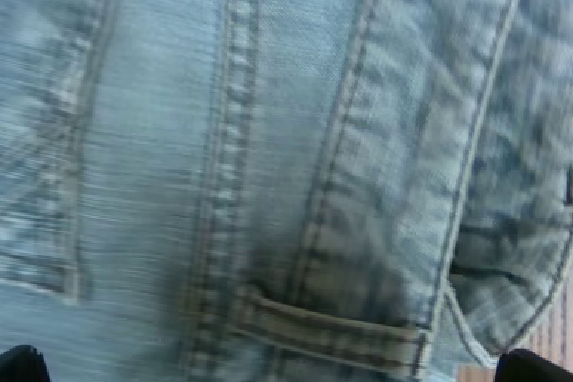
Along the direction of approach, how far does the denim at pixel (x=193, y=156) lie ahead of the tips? around 6.3 cm
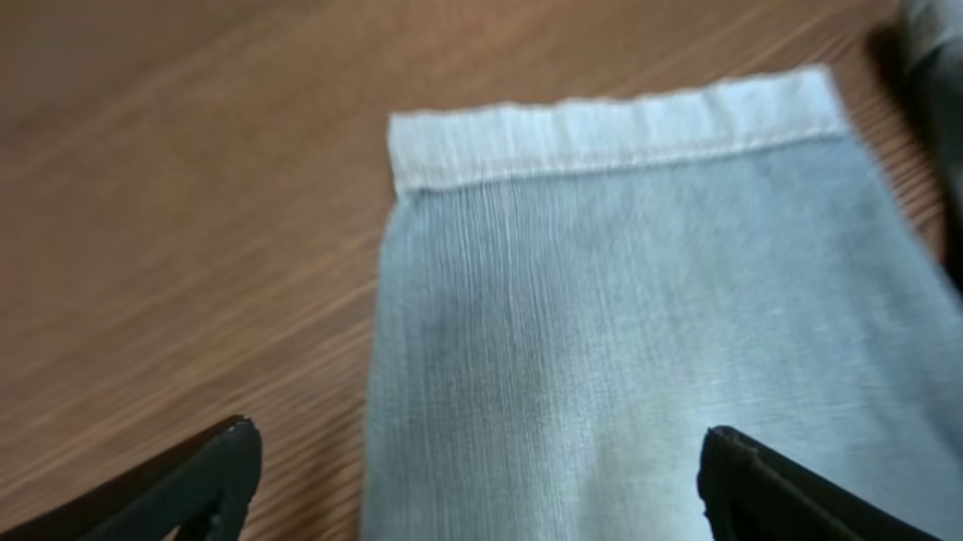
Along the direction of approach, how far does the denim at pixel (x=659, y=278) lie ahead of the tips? around 10.6 cm
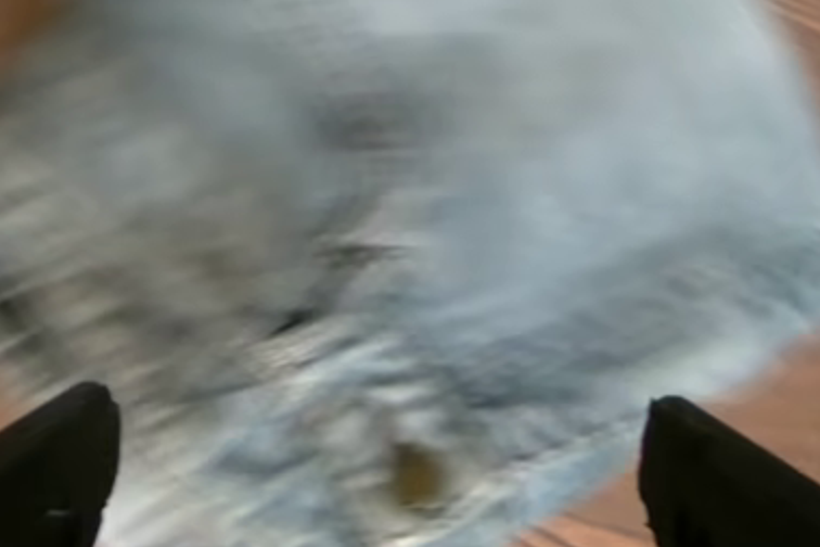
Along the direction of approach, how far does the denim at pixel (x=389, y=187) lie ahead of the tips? around 15.6 cm
